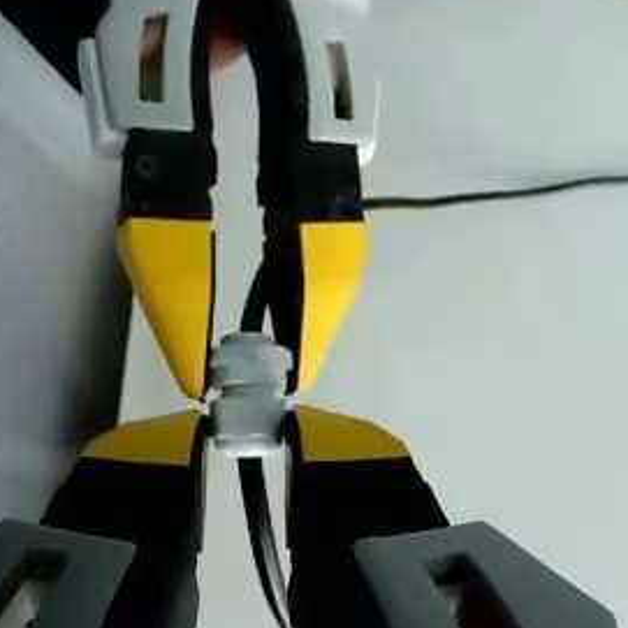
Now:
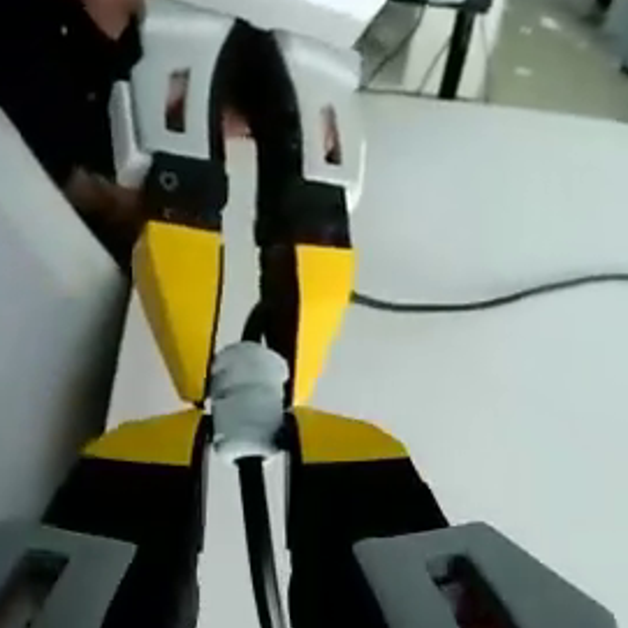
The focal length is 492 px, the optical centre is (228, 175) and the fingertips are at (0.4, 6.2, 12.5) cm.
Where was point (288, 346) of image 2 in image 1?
[292, 334]
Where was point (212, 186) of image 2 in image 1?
[198, 164]
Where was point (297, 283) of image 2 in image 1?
[302, 265]
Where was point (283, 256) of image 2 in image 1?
[286, 231]
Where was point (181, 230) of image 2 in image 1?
[165, 223]
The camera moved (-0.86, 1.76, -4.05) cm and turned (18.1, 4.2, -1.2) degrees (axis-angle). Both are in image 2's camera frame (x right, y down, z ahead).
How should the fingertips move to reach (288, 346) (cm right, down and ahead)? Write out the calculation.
Same point in image 1: (292, 334)
Lens distortion: small
Corrected for the turn = (292, 334) rotated by (-18.1, -4.2, 1.2) degrees = (258, 532)
Disparity in y = 532 - 346 = 186 px
Pixels from centre = 532 - 175 = 357 px
Depth = (focal length · move down - pixels from centre · move ahead) / disparity = (492 · 1.76 - 357 · (-4.05)) / 186 = (865.92 - (-1445.85)) / 186 = 2311.77 / 186 = 12.4 cm
Right of the camera ≈ 1.6 cm
Down from the camera ≈ 4.6 cm
From the fingertips = (right, down, depth) - fingertips = (1.6, 4.6, 12.4) - (0.4, 6.2, 12.5) = (1.2, -1.6, -0.1) cm
Between the fingers? maybe
